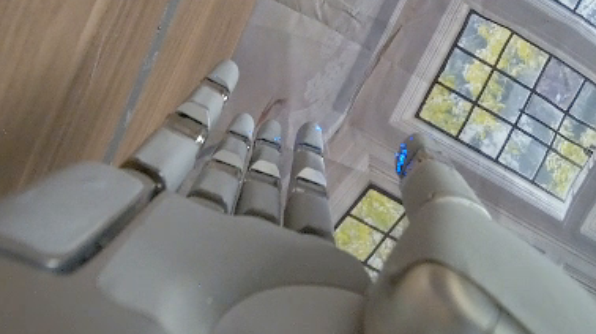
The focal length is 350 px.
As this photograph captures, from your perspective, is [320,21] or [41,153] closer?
[41,153]

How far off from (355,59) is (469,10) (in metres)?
0.191

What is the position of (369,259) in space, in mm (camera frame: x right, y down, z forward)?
(124, 147, 636)

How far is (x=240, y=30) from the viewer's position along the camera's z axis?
536 millimetres

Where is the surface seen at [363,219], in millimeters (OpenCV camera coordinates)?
(111, 82, 620)

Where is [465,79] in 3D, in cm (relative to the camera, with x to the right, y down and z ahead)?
(27.1, -13.3, 56.9)

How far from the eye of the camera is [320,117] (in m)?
0.586

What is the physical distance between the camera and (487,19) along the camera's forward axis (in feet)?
1.816

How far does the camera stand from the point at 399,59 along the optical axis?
56.7cm

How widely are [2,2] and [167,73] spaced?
0.207m

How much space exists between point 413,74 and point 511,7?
0.179 m

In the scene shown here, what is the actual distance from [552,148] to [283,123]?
447 millimetres

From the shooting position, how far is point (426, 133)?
58.7cm

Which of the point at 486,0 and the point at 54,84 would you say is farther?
the point at 486,0

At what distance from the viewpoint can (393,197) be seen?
24.07 inches

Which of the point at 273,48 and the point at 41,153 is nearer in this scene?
the point at 41,153

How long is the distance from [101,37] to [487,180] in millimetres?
594

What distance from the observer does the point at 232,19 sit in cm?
46.8

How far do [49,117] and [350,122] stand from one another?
45.3 cm

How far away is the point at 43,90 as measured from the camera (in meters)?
0.188

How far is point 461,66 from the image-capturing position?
0.565 metres
